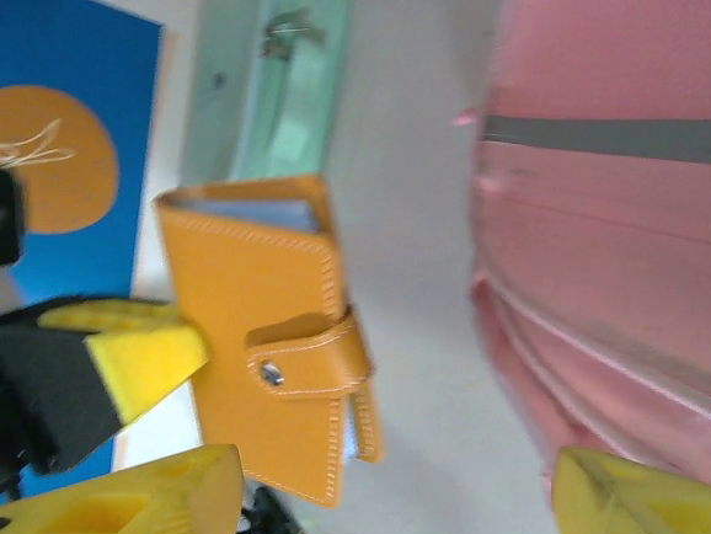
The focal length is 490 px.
Which way should I jog the tool to line it up with the bag near x=640, y=234, left or right?
A) right
B) left
=> A
Give the horizontal offset in the image from the fingertips to the wallet near x=265, y=357.
A) right: 2 inches
B) left: 2 inches
=> B
which way in the cam pic up or down so the jaws face the bag near x=640, y=234
A) up
B) down
=> A
